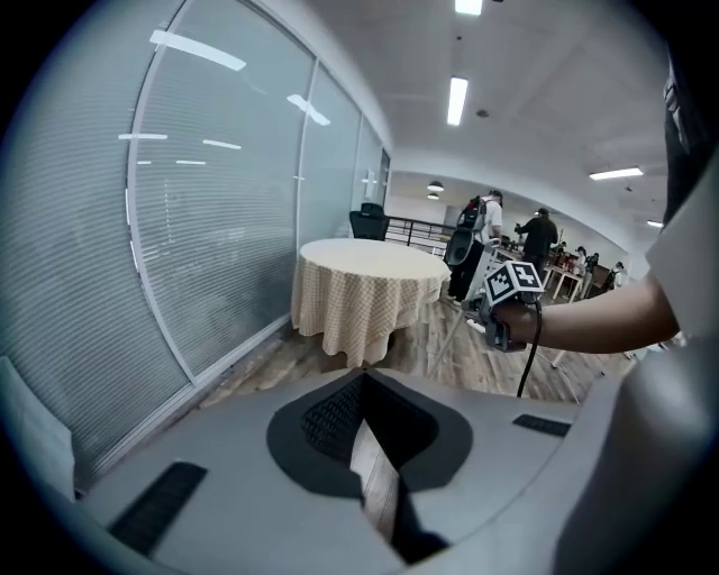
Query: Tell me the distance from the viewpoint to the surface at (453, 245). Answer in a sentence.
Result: It's 1.98 meters away.
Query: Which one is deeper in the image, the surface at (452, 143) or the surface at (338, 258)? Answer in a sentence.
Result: The surface at (452, 143) is more distant.
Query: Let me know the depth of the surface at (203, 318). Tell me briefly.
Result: Estimated at 0.76 meters.
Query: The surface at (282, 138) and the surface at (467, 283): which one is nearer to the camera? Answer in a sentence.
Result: That would be the surface at (282, 138).
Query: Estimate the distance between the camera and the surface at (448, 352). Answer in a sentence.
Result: It's 1.32 meters away.
